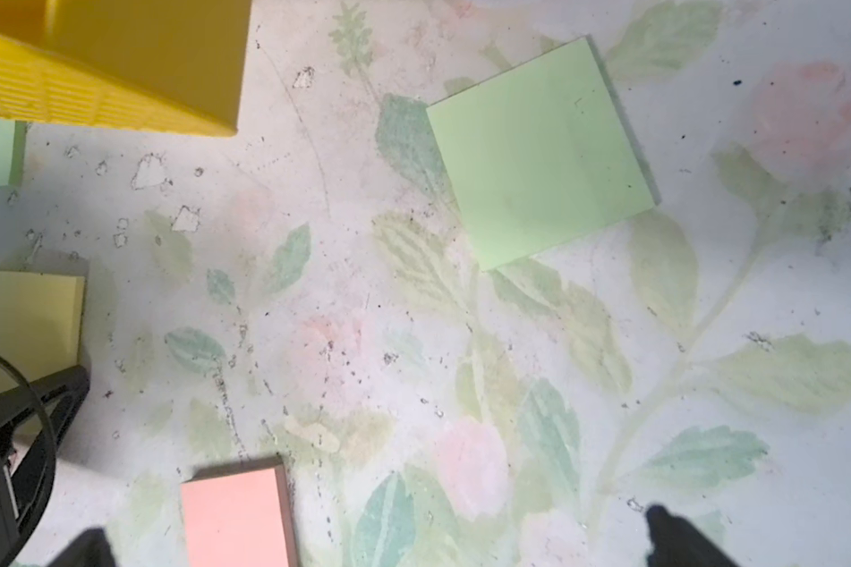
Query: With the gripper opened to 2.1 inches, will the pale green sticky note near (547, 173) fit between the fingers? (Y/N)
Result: N
